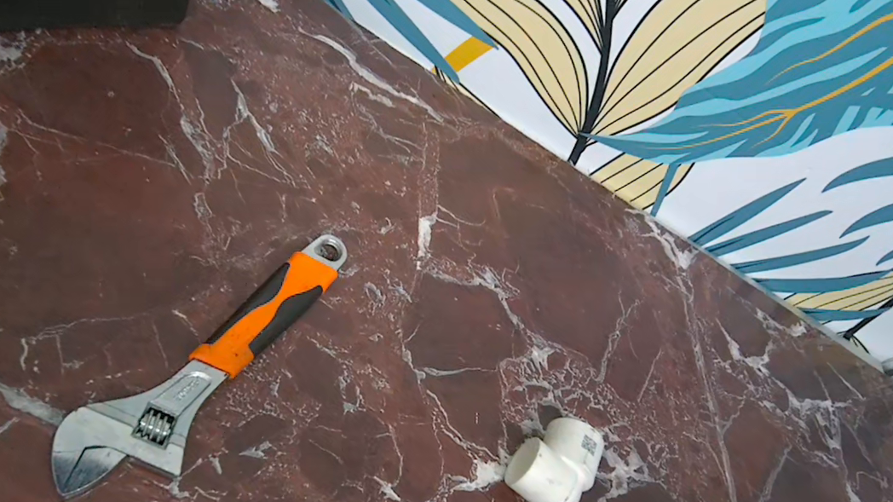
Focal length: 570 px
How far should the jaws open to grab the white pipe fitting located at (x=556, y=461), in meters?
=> approximately 0.047 meters
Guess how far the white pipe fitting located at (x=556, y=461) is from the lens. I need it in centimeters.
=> approximately 35.2 centimeters
